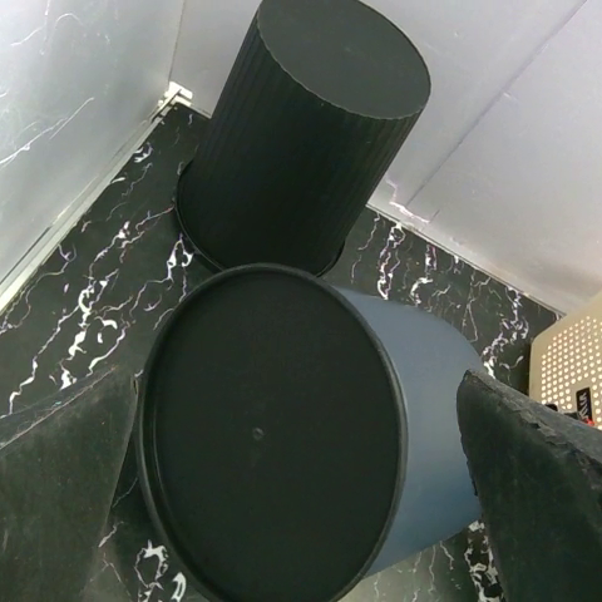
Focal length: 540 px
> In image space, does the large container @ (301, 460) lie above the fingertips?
No.
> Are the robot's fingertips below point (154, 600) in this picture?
No.
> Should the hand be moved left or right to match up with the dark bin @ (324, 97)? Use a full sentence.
Aligning the TCP with the dark bin @ (324, 97) requires a shift to the right.
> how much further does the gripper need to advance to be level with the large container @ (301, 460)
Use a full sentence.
The fingertips would draw even with the large container @ (301, 460) after a forward move of 6.8 cm.
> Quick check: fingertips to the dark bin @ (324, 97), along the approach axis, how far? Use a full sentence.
The remaining forward travel before the fingers are even with the dark bin @ (324, 97) is 35.5 cm.
